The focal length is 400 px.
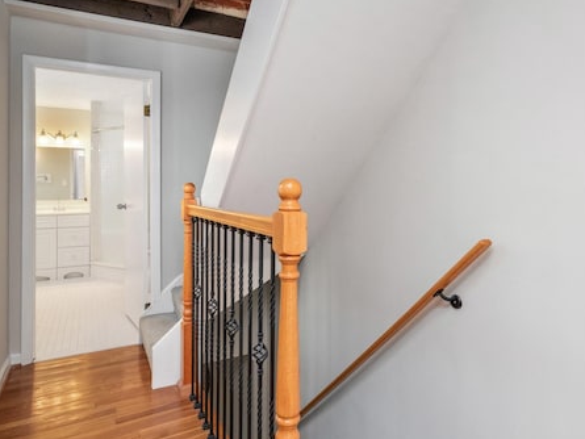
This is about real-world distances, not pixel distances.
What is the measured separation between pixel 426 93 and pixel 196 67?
2040 millimetres

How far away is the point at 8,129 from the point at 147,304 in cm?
150

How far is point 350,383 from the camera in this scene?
241 centimetres

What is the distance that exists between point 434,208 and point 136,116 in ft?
8.47

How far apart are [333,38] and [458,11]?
0.53 m

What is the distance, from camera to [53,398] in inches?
90.2

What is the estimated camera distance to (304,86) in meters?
1.74

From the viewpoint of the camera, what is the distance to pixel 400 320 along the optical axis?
5.79 feet

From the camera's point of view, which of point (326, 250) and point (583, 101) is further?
point (326, 250)

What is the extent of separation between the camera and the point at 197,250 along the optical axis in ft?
7.11

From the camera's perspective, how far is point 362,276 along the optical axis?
2261mm

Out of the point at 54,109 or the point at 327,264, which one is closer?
the point at 327,264

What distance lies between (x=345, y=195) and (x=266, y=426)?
81.6 inches

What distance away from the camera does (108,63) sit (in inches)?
114

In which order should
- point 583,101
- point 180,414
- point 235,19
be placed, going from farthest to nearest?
point 235,19 > point 180,414 > point 583,101

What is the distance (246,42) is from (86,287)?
4.16m

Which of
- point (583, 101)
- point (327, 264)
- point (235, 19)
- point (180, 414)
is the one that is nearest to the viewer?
point (583, 101)

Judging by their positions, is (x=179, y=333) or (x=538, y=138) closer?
(x=538, y=138)

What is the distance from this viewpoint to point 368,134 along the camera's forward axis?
2.05m

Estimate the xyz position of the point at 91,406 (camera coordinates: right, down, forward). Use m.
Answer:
(-1.05, 0.98, 2.18)

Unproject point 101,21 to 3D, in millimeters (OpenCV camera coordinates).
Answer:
(-1273, -1330, 2725)

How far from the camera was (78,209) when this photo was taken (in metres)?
5.94

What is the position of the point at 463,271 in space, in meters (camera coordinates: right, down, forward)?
(0.68, 0.21, 1.57)
